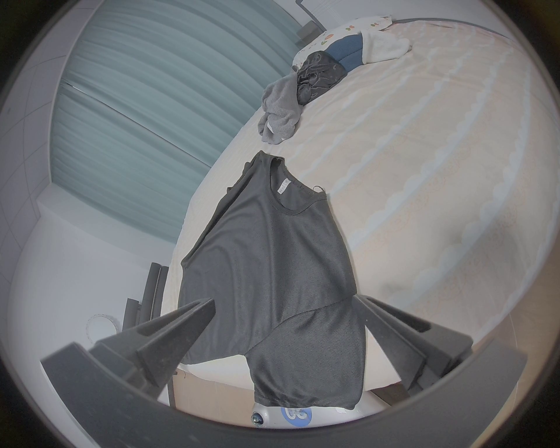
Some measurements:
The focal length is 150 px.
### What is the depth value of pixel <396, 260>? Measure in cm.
Roughly 11.6 centimetres.

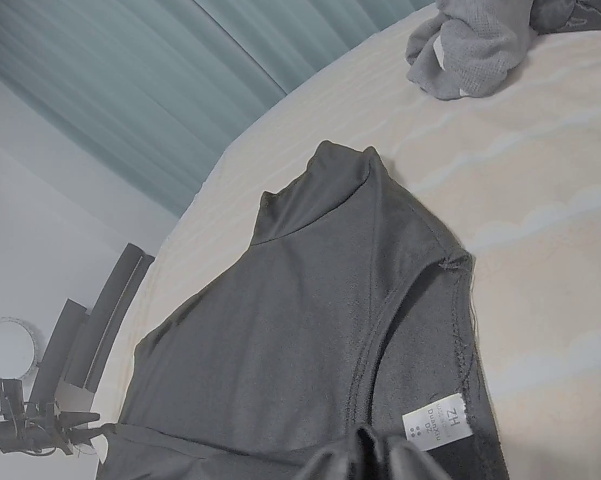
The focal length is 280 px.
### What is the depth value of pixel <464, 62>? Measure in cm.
Roughly 21.8 centimetres.

